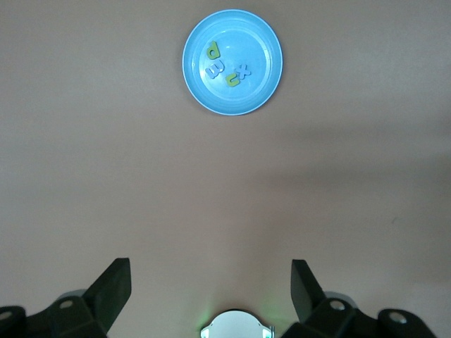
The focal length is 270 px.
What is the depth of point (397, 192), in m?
0.624
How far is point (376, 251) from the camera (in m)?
0.662
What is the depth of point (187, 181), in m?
0.631
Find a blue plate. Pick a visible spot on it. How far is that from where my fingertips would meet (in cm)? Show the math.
Where the fingertips would meet: at (210, 275), depth ~ 16.4 cm
Blue plate: at (232, 52), depth ~ 55.4 cm
Ahead = object depth - fingertip depth = 55.4 - 16.4 = 39.0 cm
Right of the fingertips ~ 2.1 cm
Down from the fingertips ~ -30.6 cm
Total distance = sqrt(ahead**2 + right**2 + down**2) = sqrt(39.0**2 + 2.1**2 + (-30.6)**2) = 49.6 cm
